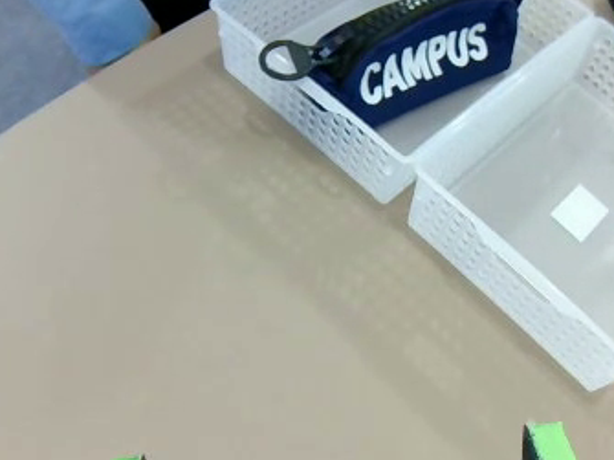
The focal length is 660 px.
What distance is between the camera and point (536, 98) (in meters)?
0.57

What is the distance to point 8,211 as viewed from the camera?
0.48m

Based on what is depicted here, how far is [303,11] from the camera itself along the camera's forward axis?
59.6 cm

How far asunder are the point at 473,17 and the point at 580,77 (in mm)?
140

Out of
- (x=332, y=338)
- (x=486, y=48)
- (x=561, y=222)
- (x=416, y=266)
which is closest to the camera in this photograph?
(x=332, y=338)

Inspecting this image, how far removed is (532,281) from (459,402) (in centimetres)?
9.9

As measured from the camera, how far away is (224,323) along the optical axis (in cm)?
45.5

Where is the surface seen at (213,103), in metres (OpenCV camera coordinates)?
(-0.079, -0.108, 0.553)

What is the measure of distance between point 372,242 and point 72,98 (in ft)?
0.93

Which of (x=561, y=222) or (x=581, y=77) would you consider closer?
(x=561, y=222)

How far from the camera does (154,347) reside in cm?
44.0

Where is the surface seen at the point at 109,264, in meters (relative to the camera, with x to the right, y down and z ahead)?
(-0.143, 0.024, 0.467)

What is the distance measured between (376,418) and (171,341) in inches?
5.86

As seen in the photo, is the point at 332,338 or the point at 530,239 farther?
the point at 530,239

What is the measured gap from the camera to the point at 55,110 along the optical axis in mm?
533

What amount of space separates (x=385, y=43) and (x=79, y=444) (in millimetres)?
370

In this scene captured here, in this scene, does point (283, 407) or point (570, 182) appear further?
point (570, 182)

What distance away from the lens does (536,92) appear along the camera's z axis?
561mm

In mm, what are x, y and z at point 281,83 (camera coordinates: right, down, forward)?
(-20, -115, 511)

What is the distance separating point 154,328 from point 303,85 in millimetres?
204

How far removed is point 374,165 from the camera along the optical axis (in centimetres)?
48.7

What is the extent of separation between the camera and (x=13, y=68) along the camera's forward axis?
5.706 ft

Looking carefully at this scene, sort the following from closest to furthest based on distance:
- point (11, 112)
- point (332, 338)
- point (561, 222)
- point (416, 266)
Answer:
point (332, 338)
point (416, 266)
point (561, 222)
point (11, 112)
